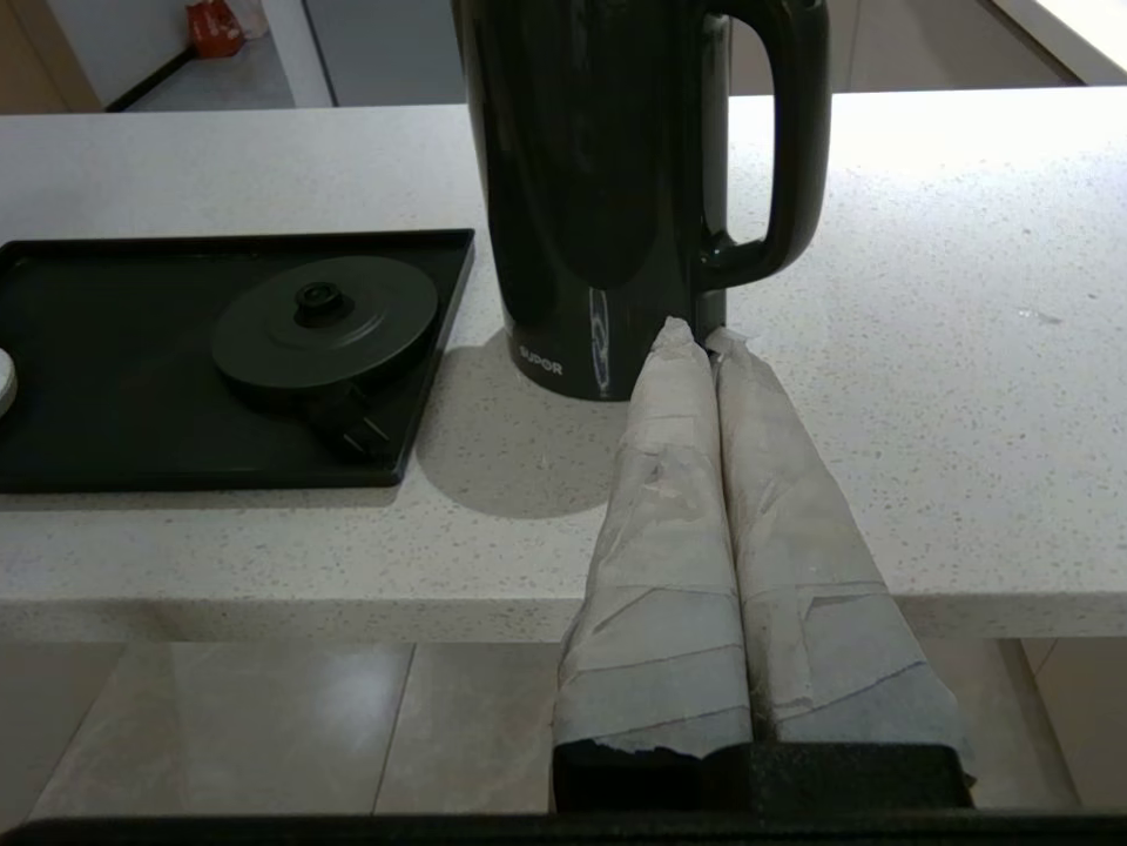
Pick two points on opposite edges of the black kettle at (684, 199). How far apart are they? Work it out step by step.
True span ≈ 16.3 cm
Edge pixels: (486, 199), (821, 199)
Span in the image = 821 - 486 = 335 px
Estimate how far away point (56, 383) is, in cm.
45.7
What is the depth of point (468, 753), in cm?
115.7
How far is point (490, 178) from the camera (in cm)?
37.0
